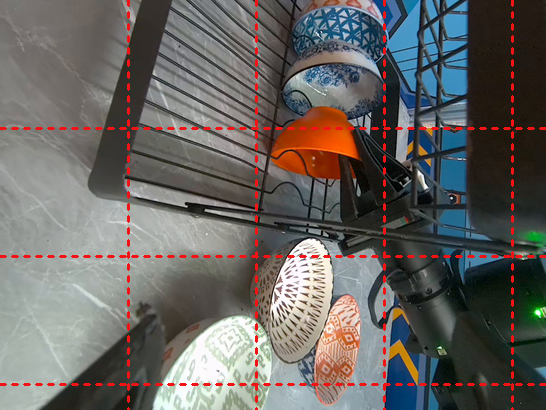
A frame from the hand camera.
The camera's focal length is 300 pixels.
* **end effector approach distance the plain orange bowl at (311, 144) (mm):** 197
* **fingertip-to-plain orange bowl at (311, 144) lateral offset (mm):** 3 to the right
